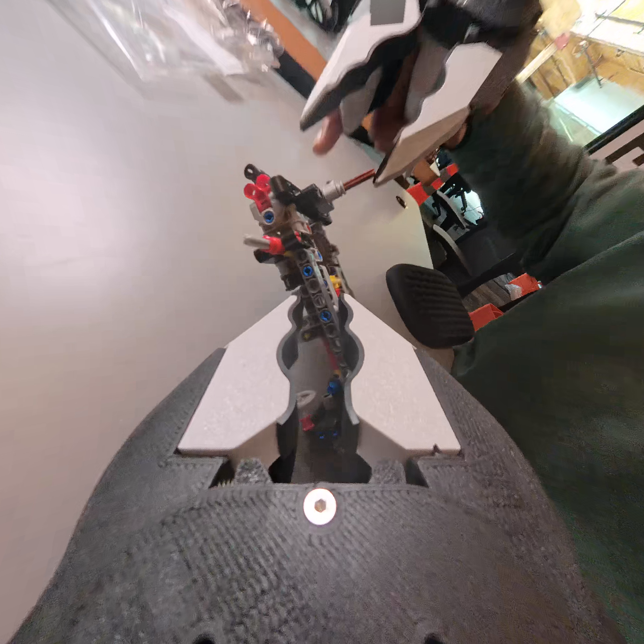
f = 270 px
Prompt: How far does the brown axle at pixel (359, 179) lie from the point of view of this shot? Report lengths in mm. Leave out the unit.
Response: 154

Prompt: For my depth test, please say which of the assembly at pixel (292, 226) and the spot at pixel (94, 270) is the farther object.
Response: spot at pixel (94, 270)

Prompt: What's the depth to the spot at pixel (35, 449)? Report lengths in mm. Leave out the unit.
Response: 114

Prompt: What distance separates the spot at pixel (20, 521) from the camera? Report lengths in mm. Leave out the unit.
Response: 103

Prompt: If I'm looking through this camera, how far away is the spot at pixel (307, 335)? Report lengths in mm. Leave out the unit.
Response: 148

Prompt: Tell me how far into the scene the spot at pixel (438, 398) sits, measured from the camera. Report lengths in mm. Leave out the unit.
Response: 77

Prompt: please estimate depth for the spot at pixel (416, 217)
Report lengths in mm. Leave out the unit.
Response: 574

